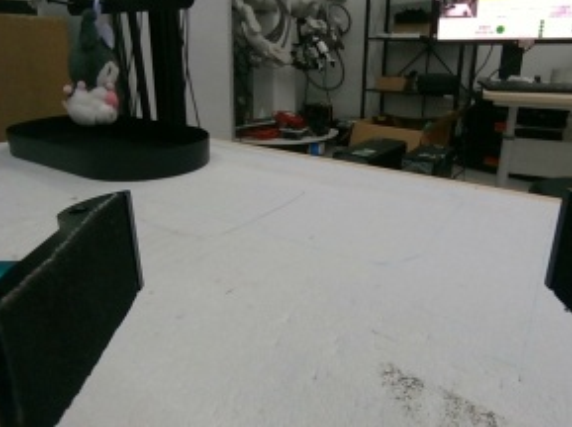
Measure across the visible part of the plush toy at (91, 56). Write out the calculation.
Physical span ≈ 14.0 cm
Edge pixels: (91, 10), (91, 125)
Apparent span = 125 − 10 = 115 px
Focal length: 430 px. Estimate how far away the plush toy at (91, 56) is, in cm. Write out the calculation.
Depth = focal length × physical span / apparent span = 430 × 14.0 / 115 = 52.3 cm
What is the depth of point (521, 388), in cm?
17.5
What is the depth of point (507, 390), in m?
0.175
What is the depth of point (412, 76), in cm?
312.9
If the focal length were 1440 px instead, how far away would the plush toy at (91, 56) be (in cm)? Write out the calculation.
Depth = focal length × physical span / apparent span = 1440 × 14.0 / 115 = 175.3 cm
